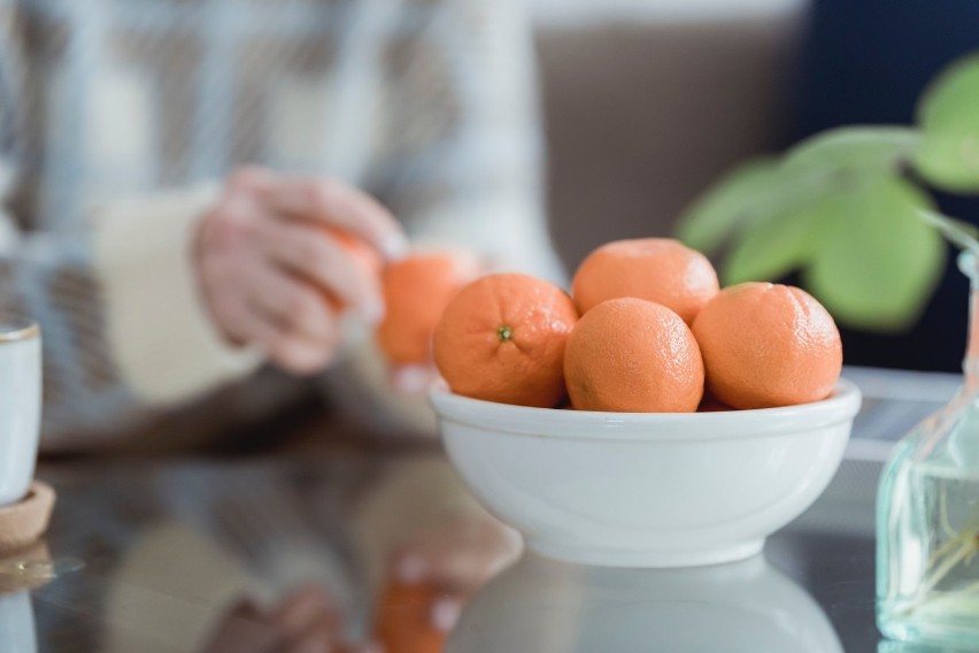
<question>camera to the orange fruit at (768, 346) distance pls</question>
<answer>722 mm</answer>
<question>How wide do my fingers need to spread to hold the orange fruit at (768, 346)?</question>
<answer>66 mm</answer>
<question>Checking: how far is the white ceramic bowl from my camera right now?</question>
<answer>730 mm</answer>
